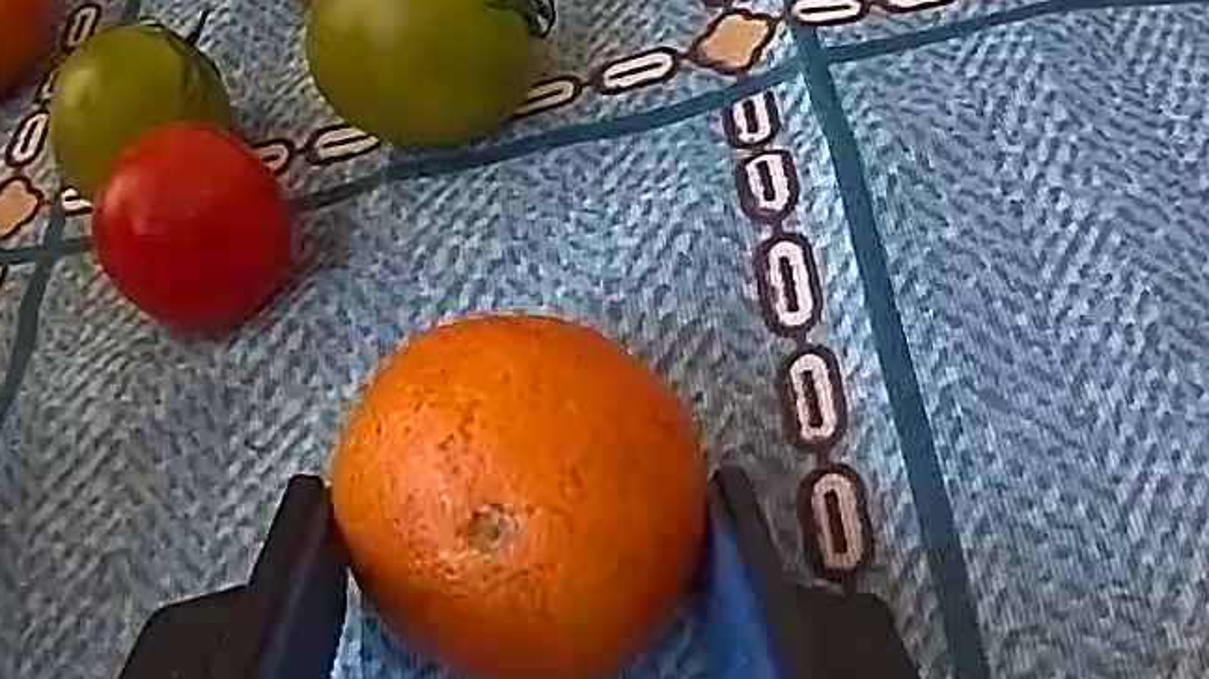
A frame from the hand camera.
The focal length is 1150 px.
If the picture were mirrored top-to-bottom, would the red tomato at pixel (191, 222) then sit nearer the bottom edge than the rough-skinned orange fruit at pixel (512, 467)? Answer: yes
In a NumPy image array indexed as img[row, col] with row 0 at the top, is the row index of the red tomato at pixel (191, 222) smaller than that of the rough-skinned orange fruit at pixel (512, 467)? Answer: yes
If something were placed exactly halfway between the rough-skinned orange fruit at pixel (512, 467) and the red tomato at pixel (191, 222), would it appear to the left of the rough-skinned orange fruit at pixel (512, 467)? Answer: yes
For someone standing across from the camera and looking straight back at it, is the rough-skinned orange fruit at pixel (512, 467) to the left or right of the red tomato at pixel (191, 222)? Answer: left
